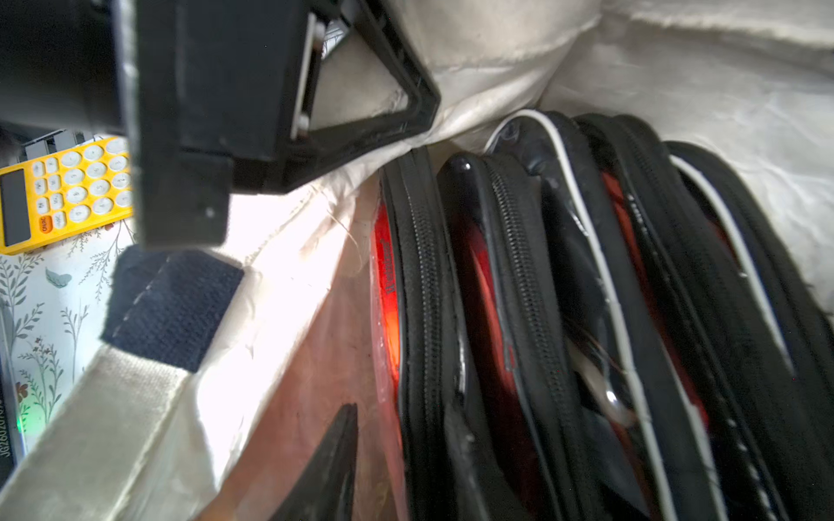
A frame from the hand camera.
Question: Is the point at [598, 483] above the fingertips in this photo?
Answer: No.

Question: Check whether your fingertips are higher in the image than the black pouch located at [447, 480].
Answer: Yes.

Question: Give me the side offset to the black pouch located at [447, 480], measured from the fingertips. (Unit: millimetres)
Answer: My estimate is 12 millimetres to the right.

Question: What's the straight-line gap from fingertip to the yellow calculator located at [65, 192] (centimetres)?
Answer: That's about 37.0 centimetres.

